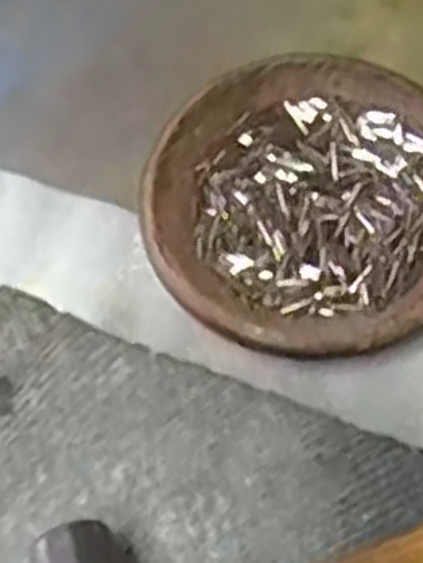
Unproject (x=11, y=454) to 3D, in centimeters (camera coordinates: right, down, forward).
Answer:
(-4.8, 4.2, 24.6)

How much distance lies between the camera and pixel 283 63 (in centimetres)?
35.7

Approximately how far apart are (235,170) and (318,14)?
3.43 inches

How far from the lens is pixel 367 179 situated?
0.339 metres

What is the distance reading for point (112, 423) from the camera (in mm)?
249

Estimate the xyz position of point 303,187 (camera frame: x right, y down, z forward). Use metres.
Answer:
(0.032, -0.032, 0.341)

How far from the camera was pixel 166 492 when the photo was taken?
9.42 inches

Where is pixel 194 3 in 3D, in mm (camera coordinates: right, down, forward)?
(-6, -109, 397)

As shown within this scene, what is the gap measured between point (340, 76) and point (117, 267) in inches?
4.13

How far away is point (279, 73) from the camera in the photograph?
1.170ft

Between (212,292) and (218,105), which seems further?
(218,105)

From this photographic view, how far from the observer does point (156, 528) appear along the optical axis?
235mm

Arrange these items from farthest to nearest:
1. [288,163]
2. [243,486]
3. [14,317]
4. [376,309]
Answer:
1. [288,163]
2. [376,309]
3. [14,317]
4. [243,486]

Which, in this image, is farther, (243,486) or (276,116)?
(276,116)

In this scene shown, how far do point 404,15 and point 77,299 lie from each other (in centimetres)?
16.8

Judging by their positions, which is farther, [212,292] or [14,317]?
[212,292]

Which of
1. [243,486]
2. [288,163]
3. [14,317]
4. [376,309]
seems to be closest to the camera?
[243,486]

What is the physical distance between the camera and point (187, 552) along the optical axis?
0.232 meters

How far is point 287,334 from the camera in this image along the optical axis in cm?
30.2

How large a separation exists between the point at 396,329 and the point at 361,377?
22mm

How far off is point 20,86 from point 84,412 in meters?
0.175

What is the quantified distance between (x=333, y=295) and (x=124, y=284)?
0.068 metres

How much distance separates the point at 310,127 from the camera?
35.3cm
